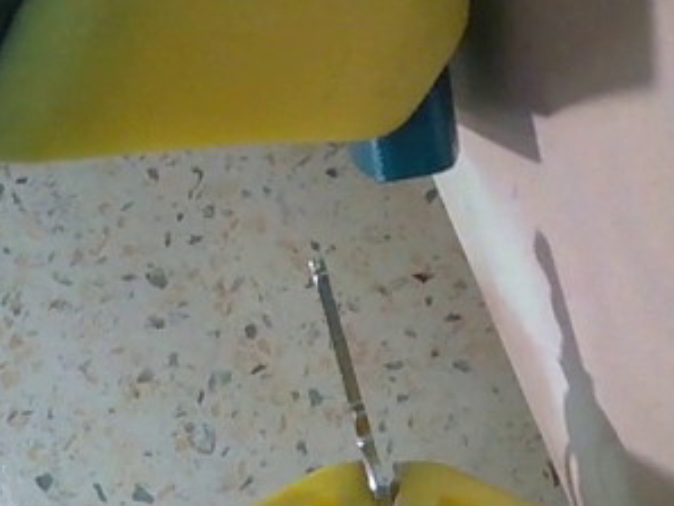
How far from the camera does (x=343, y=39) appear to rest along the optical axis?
0.217 ft

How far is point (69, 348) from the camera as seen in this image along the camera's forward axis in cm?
16.6

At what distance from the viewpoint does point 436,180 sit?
15.7 cm

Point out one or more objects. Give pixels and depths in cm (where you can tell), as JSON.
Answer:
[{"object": "padlock", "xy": [411, 139], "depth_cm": 8.2}, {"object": "thin silver key", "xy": [348, 380]}]

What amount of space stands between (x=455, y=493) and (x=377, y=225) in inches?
3.28

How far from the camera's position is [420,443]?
0.15 m

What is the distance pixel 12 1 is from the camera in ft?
0.17

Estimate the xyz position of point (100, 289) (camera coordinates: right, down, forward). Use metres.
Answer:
(-0.044, 0.006, 0.168)

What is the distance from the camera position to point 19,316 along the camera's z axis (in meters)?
0.17

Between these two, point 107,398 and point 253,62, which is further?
point 107,398

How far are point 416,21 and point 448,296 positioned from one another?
3.60 inches

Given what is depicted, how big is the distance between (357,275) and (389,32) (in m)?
0.09

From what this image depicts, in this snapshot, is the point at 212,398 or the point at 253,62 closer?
the point at 253,62

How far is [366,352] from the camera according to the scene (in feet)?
0.52

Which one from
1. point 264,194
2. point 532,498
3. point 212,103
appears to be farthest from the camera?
point 264,194

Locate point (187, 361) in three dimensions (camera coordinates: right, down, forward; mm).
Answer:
(-26, 19, 162)

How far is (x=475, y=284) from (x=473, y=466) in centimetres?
3.1

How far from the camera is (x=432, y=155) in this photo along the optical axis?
83 mm
